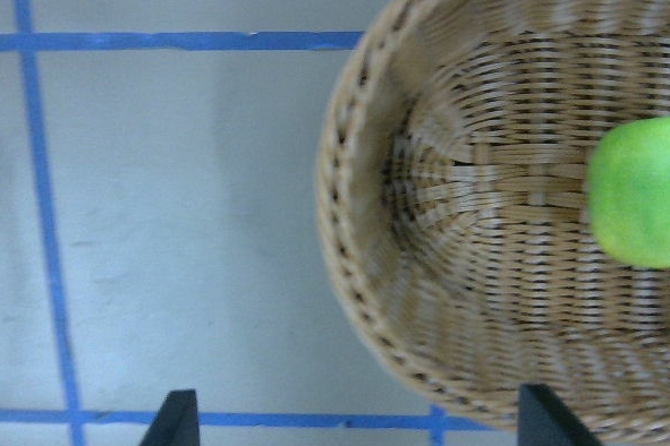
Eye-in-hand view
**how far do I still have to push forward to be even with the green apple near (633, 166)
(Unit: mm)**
~96 millimetres

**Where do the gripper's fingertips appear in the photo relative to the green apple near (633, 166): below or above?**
Below

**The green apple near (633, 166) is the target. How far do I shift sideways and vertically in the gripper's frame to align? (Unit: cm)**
Right: 13.7 centimetres, then up: 6.8 centimetres

